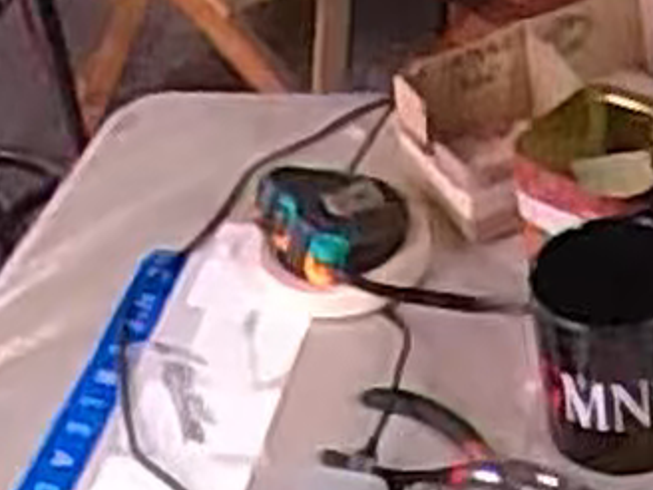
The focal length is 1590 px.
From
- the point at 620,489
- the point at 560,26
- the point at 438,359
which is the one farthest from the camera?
the point at 560,26

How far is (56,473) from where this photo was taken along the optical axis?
83.0 centimetres

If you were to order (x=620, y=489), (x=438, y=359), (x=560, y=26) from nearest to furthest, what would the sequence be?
(x=620, y=489)
(x=438, y=359)
(x=560, y=26)

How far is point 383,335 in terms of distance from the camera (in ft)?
2.84

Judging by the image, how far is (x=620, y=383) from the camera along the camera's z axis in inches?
28.64

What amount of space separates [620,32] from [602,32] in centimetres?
1.1

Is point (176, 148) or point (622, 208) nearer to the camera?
point (622, 208)

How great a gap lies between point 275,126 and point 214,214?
8.0 cm

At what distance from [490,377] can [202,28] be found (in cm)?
146.3

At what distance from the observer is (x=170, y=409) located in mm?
851

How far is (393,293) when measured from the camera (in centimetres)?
87.8

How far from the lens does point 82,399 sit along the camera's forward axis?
0.86 meters

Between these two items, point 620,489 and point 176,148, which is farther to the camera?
point 176,148

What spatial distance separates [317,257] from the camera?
34.60 inches

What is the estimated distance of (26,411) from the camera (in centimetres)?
89.0

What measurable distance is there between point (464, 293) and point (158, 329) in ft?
0.56

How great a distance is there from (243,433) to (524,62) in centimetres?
29.7

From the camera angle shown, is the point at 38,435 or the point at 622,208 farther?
the point at 38,435

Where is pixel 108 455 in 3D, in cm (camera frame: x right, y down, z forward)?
(-11.1, 10.7, 83.3)

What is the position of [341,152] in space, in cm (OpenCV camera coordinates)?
(1.0, -5.9, 102.0)

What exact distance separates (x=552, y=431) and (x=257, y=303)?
197 millimetres

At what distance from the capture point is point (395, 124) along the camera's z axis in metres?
0.97

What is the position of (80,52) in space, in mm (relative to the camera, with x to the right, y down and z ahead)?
(-347, -273, 2297)
